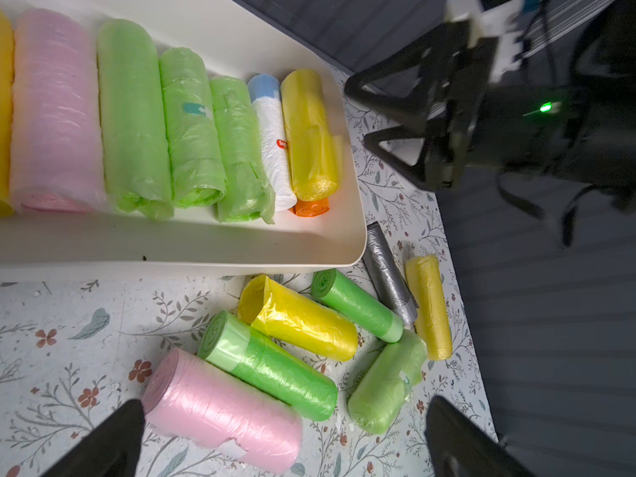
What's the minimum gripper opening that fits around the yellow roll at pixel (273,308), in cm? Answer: 4.6 centimetres
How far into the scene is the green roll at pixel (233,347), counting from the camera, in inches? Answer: 9.5 inches
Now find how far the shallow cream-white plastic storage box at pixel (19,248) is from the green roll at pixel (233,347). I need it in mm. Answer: 167 millimetres
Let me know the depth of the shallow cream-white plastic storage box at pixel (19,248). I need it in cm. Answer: 19.6 centimetres
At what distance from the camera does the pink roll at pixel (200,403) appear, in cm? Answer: 20.7 centimetres
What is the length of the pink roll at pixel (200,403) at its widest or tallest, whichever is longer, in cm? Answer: 13.6 centimetres
